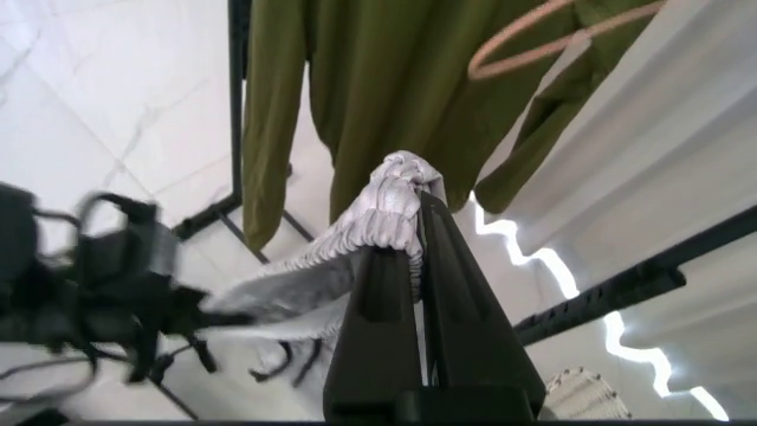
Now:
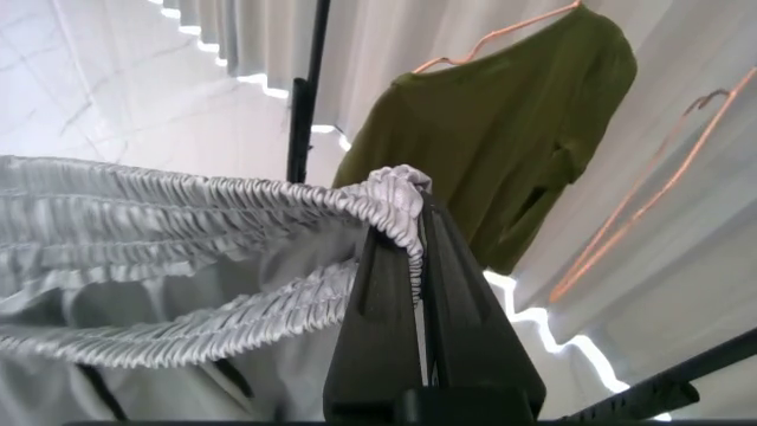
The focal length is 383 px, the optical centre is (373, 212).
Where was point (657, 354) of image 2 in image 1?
[619, 263]
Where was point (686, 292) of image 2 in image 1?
[657, 201]
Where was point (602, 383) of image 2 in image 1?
[561, 292]
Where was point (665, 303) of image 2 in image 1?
[635, 212]
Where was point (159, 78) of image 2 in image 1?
out of view
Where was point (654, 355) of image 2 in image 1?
[616, 265]
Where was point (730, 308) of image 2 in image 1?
[698, 215]
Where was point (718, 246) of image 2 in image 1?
[698, 151]
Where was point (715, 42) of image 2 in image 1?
out of view
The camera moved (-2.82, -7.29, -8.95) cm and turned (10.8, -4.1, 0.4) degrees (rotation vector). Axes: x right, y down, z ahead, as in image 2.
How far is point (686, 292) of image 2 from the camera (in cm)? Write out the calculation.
Match in image 1: (657, 201)
Lens distortion: too large to triangulate
Depth by eye ≈ 101.3 cm
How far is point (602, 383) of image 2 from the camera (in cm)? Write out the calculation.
Match in image 1: (561, 292)
Lens distortion: small
With the camera's turn undone = (561, 292) rotated by (-10.8, 4.1, -0.4) degrees = (610, 375)
Disparity in x = 610 - 602 = 8 px, too small to triangulate
Depth by eye ≈ 125.2 cm
